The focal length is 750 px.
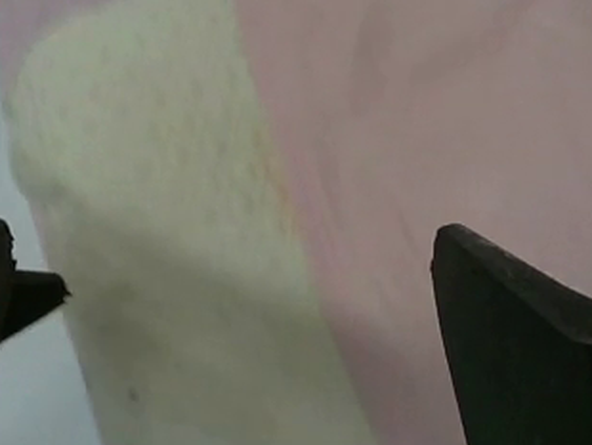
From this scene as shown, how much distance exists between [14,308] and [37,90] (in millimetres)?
124

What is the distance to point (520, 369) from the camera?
0.11 metres

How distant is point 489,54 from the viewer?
318 mm

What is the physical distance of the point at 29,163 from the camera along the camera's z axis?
1.091ft

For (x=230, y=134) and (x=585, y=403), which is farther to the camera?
(x=230, y=134)

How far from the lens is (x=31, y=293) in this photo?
0.26 m

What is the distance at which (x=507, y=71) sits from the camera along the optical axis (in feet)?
1.03

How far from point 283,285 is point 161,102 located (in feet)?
0.32

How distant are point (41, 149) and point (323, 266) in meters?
0.14

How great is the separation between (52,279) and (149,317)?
68 millimetres

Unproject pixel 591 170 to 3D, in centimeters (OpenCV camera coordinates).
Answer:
(11.6, -2.1, 30.1)

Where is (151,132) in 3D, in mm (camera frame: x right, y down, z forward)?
(-63, -39, 324)

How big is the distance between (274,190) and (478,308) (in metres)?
0.20

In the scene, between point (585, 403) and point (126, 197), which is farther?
point (126, 197)

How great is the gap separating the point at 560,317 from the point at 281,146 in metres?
0.23

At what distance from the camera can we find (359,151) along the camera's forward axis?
31.5cm

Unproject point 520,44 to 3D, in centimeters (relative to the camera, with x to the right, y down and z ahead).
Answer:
(9.5, -7.5, 31.7)

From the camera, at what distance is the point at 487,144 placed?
1.014ft

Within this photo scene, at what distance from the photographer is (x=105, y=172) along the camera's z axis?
0.32 m

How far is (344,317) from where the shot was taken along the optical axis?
0.997 ft
